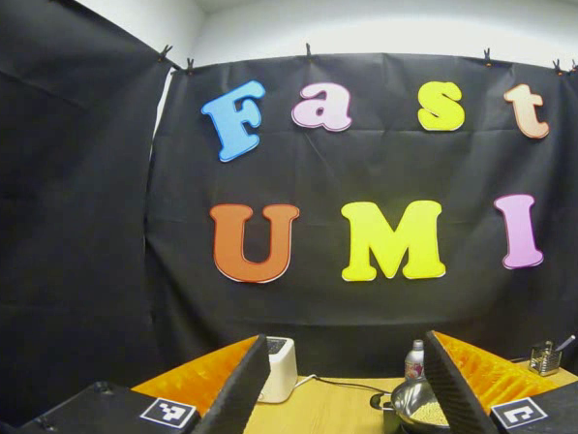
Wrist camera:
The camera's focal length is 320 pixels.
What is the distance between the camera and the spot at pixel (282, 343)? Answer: 83.9 cm
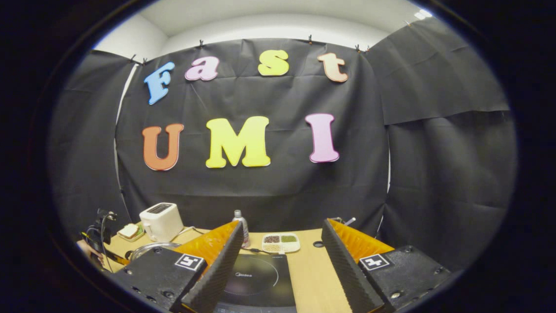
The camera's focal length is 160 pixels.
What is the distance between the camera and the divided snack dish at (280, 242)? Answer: 57.6 cm
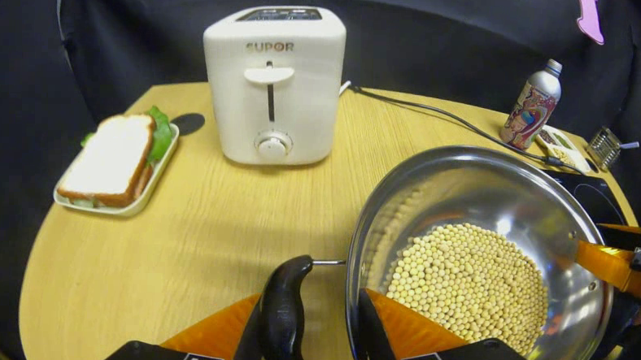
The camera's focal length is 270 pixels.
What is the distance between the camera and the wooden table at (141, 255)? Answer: 17.4 cm
